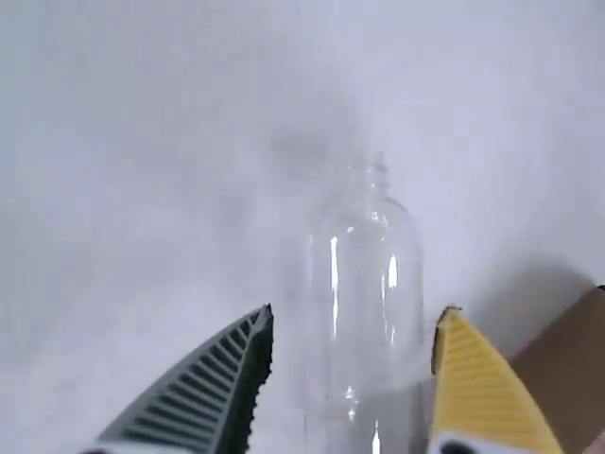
Comparing the spot at pixel (32, 438) with the spot at pixel (461, 363), the object at greater depth is the spot at pixel (32, 438).
The spot at pixel (32, 438) and the spot at pixel (418, 308) sit about 16 cm from each other.
The direct distance between the spot at pixel (461, 363) and the spot at pixel (134, 155) works out to 13 cm.
